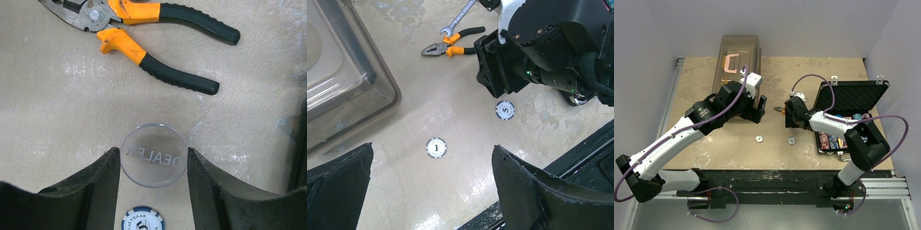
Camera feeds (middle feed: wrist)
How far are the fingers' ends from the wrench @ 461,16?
37.9cm.
